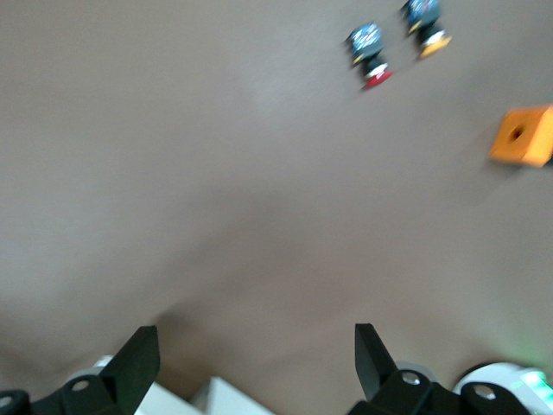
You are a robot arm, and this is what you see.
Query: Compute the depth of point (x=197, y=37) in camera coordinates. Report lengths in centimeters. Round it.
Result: The depth is 47cm.
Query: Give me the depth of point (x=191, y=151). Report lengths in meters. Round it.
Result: 0.50m from the camera.
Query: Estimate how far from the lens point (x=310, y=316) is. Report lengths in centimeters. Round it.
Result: Roughly 57cm from the viewpoint.
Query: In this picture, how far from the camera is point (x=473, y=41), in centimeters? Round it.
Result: About 49cm.
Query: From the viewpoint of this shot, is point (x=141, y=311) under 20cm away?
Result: no
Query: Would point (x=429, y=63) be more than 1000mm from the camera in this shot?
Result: no
